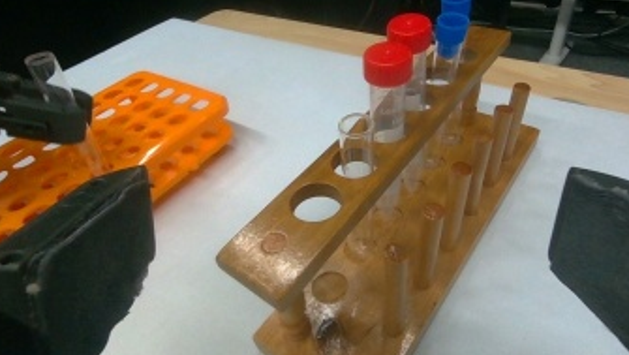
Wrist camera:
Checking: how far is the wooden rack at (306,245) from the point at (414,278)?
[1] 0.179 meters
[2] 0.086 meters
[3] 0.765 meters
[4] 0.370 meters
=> 2
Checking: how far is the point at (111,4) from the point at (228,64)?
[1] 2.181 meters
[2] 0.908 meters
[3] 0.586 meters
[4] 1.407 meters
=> 2
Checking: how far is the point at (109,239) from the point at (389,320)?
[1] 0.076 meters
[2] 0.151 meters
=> 2
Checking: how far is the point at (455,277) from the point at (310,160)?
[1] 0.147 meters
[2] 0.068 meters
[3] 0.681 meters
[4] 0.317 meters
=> 1
